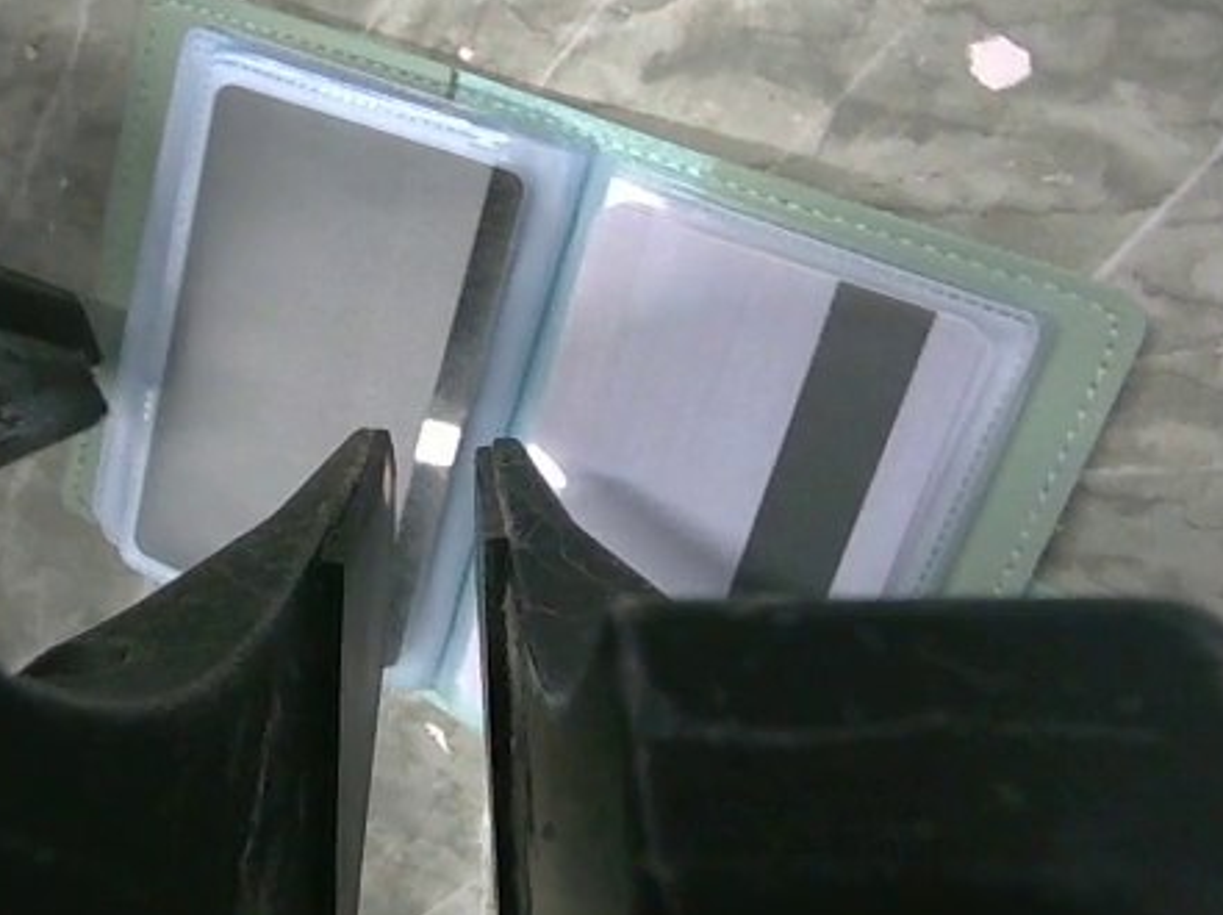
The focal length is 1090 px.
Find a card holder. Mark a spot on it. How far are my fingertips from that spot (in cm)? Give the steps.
Where the fingertips would meet: pixel (452, 448), depth ≈ 14.9 cm
Card holder: pixel (783, 389), depth ≈ 15.3 cm
Ahead = object depth - fingertip depth = 15.3 - 14.9 = 0.4 cm
Right of the fingertips ≈ 4.6 cm
Down from the fingertips ≈ -0.8 cm
Total distance = √(ahead² + right² + down²) = √(0.4² + 4.6² + (-0.8)²) = 4.7 cm
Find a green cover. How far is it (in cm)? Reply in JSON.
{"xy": [1094, 320], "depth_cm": 14.2}
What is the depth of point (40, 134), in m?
0.207
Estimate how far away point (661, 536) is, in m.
0.161
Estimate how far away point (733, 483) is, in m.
0.157
